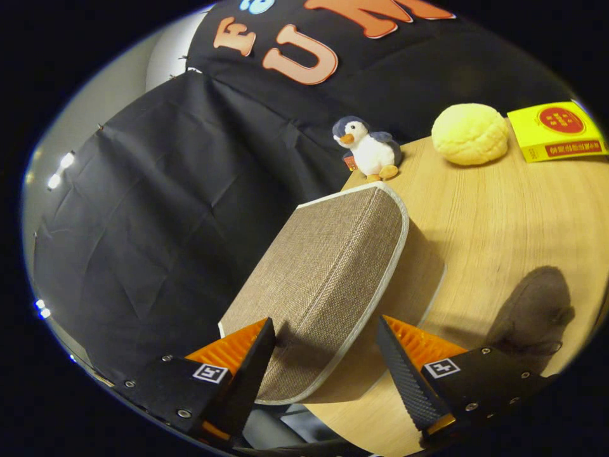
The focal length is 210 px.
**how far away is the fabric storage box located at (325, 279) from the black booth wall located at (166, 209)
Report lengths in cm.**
My estimate is 88.0 centimeters.

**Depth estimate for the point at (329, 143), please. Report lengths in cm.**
It's 91.5 centimeters away.

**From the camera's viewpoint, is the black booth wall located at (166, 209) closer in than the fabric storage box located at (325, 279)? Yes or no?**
no

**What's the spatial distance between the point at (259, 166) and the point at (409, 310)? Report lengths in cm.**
approx 90.8 centimeters

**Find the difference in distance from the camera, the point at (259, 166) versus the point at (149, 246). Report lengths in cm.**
20.7 centimeters farther.

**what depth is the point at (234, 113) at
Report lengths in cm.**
Estimated at 86.1 centimeters.

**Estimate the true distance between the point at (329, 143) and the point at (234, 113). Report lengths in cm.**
About 52.2 centimeters apart.

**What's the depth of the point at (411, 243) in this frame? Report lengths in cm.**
Approximately 18.5 centimeters.

